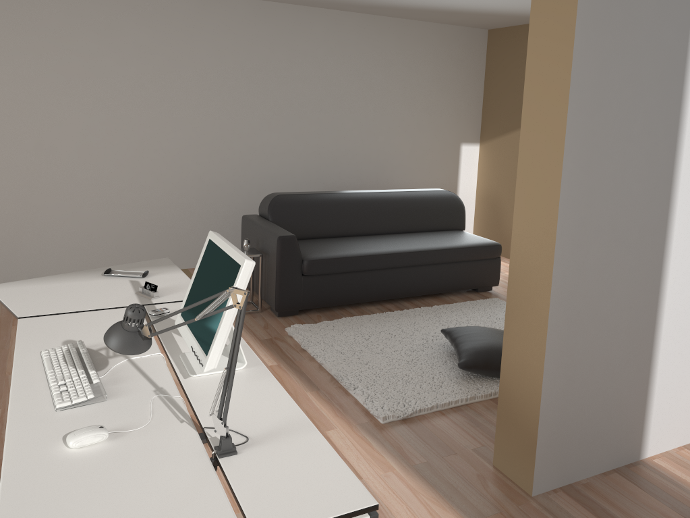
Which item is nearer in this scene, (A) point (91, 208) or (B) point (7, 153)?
(B) point (7, 153)

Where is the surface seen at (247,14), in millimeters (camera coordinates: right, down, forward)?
(-945, -2345, 5489)

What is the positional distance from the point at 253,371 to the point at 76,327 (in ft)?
2.73

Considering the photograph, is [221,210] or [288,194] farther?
[221,210]

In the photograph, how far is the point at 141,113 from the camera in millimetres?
5300

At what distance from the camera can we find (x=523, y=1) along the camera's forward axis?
4981 millimetres

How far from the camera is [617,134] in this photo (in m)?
2.45

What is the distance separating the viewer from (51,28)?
189 inches

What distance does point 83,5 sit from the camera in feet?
16.0

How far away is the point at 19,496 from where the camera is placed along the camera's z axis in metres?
1.45

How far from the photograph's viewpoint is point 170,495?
1479 millimetres

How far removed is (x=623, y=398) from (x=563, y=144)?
1279 millimetres

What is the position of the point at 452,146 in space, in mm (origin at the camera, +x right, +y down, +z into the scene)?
(1273, -1331, 6936)

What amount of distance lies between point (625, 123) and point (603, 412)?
1.30 m

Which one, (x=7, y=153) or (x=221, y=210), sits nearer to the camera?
(x=7, y=153)

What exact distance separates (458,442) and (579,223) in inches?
50.6

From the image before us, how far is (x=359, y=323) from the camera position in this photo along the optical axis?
4517 millimetres

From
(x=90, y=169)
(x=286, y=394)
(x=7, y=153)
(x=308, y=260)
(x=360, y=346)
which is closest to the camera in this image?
(x=286, y=394)

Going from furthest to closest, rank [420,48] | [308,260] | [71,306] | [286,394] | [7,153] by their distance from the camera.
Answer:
[420,48] → [7,153] → [308,260] → [71,306] → [286,394]

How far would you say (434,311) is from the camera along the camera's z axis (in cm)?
488

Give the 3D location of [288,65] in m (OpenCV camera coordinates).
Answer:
(-0.57, -1.94, 5.80)

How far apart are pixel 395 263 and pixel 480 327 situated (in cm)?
111

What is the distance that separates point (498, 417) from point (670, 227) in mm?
1184
